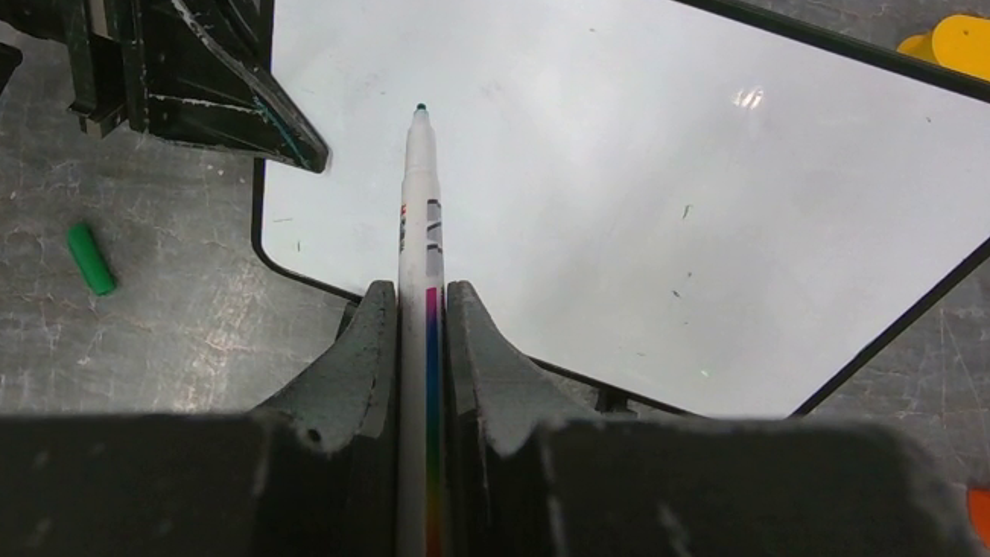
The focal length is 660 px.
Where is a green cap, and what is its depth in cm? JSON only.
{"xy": [90, 259], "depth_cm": 37.2}
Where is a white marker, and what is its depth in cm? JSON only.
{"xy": [420, 210], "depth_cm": 15.0}
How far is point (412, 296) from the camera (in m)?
0.129
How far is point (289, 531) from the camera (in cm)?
4.4
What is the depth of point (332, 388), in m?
0.086
